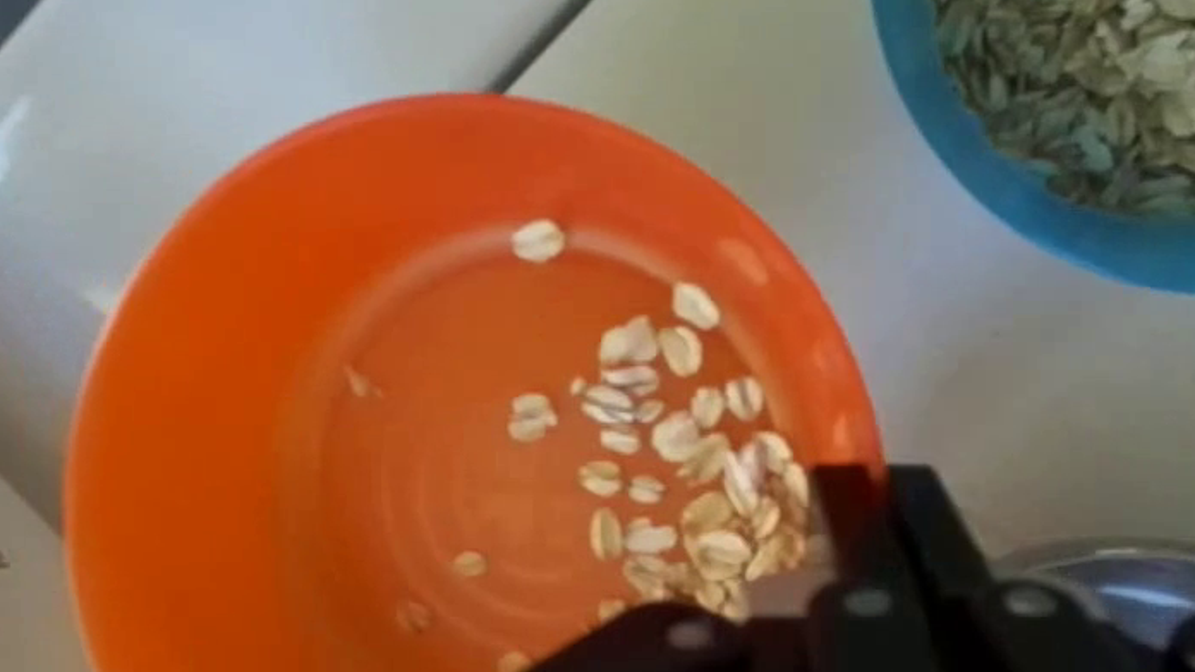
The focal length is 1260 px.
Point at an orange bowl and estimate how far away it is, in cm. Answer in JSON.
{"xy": [217, 480], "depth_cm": 19.7}
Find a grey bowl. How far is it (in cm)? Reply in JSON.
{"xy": [1163, 590], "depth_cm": 24.3}
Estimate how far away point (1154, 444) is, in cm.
25.8
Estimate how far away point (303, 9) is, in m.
0.272
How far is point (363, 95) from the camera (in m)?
0.274
